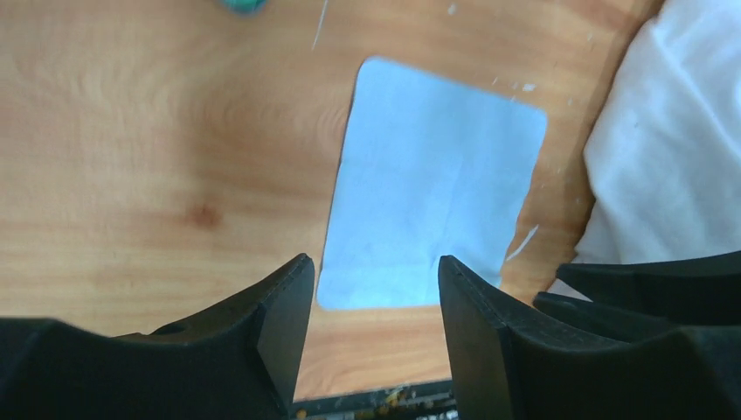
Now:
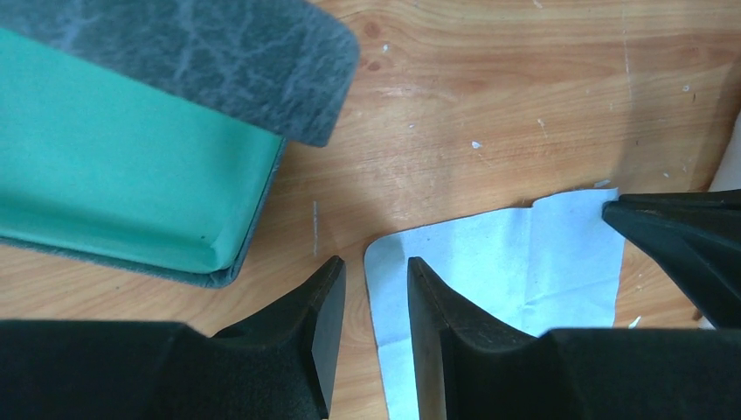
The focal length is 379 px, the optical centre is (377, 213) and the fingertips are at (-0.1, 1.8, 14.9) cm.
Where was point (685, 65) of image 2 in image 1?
[591, 17]
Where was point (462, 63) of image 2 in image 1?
out of view
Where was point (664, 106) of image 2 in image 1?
[574, 44]
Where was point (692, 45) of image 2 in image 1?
[596, 4]
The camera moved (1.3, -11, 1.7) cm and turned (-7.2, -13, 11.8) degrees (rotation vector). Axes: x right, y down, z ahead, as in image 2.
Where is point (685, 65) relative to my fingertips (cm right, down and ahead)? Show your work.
Same point in image 1: (591, 17)
Lens distortion: small
With the camera's turn undone = (591, 17) rotated by (7.2, 13, -11.8) degrees = (686, -153)
Shift in y = -153 - 65 = -218 px
Pixels from centre = -153 - 213 = -366 px
Depth = (focal length * move down - pixels from centre * move ahead) / shift = (379 * (-11) - (-366) * 1.7) / (-218) = (-4169 - (-622.2)) / (-218) = -3546.8 / (-218) = 16.3 cm
Right of the camera ≈ 13.5 cm
Down from the camera ≈ -6.5 cm
From the fingertips = (right, down, depth) - fingertips = (13.5, -6.5, 16.3) - (-0.1, 1.8, 14.9) = (13.6, -8.3, 1.4) cm
Between the fingers? no
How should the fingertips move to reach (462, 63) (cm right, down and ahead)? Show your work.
Same point in image 1: out of view, so can't triangulate
Estimated depth ≈ 13.6 cm
Right of the camera = (x - centre x) * depth / focal length = (462 - 377) * 13.6 / 379 = 3.1 cm
Down from the camera = (y - centre y) * depth / focal length = (63 - 213) * 13.6 / 379 = -5.4 cm
From the fingertips = (right, down, depth) - fingertips = (3.1, -5.4, 13.6) - (-0.1, 1.8, 14.9) = (3.2, -7.2, -1.3) cm
Between the fingers? no
